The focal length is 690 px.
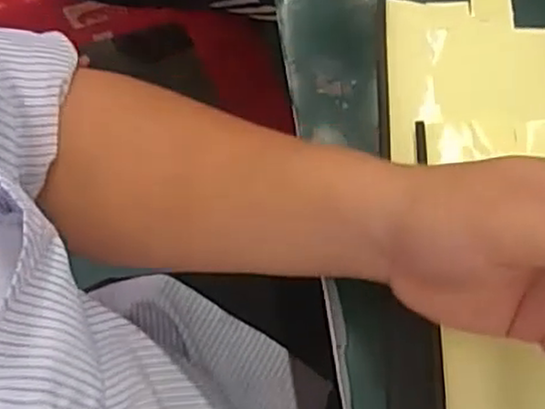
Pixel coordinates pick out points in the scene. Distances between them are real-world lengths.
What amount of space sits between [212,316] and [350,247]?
0.735 feet

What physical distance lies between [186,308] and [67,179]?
7.32 inches

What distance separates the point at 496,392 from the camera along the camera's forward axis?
0.314 meters

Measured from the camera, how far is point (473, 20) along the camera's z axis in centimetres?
39.0

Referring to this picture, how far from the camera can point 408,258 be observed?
26.5 centimetres

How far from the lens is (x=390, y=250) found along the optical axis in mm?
270

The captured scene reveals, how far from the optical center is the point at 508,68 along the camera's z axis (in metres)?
0.380

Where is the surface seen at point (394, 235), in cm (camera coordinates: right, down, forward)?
(4.7, 1.2, 26.2)

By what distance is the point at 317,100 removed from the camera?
39.6 centimetres

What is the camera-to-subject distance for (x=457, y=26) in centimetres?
38.9

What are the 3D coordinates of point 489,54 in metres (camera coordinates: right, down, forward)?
(0.125, -0.087, 0.384)

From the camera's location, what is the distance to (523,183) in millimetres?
245

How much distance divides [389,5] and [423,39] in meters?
0.033

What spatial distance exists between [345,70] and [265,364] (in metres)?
0.213

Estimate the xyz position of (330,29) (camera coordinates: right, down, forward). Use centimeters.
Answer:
(3.6, -10.6, 41.7)

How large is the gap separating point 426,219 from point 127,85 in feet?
0.603

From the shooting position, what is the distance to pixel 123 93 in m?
0.356
